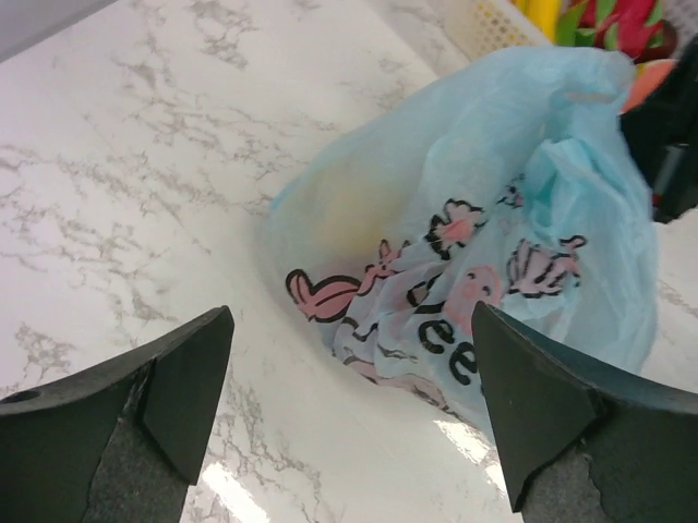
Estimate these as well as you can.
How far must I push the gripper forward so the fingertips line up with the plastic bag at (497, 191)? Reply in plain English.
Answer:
That'd be 11.2 cm.
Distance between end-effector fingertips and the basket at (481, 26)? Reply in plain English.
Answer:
39.3 cm.
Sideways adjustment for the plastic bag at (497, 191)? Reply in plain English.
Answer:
It comes to 8.6 cm to the right.
